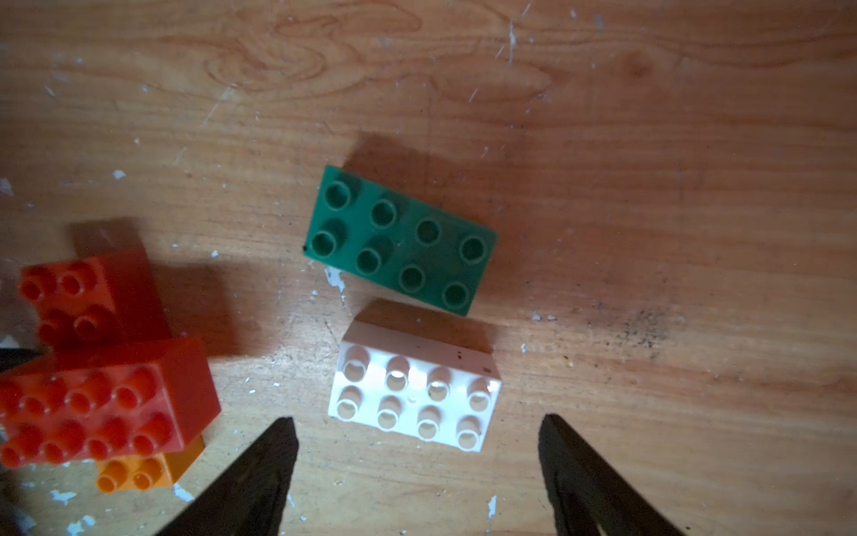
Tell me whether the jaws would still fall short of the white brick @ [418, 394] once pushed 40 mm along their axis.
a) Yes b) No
b)
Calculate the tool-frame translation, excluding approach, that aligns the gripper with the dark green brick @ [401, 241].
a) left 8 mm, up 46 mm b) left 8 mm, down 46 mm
a)
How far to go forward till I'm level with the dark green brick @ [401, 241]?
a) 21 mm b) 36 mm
b)
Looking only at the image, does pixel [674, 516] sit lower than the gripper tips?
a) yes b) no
a)
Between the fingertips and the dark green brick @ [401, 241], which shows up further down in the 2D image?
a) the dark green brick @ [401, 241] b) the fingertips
b)
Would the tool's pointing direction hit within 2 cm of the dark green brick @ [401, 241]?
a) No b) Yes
a)
